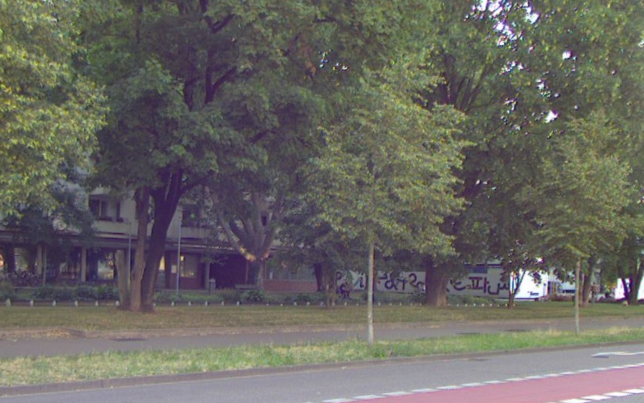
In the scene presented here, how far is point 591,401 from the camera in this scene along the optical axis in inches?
451

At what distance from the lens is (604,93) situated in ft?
100

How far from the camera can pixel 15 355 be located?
44.9ft

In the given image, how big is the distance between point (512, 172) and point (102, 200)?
135 feet

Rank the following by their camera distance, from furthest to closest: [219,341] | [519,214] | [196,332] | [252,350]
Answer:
[519,214] → [196,332] → [219,341] → [252,350]

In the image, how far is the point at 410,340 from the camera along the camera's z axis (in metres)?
21.3

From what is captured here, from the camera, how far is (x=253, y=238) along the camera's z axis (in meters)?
53.5

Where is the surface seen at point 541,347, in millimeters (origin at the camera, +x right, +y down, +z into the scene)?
(5535, 3656, 21866)

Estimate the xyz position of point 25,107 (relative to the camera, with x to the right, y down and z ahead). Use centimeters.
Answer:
(-417, -129, 1115)

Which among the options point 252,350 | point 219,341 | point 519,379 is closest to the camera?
point 519,379

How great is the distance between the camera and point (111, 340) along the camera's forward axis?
56.9ft

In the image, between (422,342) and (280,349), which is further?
(422,342)

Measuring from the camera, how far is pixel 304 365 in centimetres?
1514

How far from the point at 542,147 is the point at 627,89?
4.41 meters

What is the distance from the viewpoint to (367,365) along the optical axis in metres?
16.0

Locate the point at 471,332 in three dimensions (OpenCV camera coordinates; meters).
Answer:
(4.28, 3.73, 24.55)

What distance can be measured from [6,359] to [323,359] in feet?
19.7

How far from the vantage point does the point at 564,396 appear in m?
11.9

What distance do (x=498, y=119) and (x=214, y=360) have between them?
1701 centimetres

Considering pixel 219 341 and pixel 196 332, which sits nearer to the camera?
pixel 219 341

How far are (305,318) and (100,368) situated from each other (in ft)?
40.8

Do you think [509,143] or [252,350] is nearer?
[252,350]

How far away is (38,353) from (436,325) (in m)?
16.0
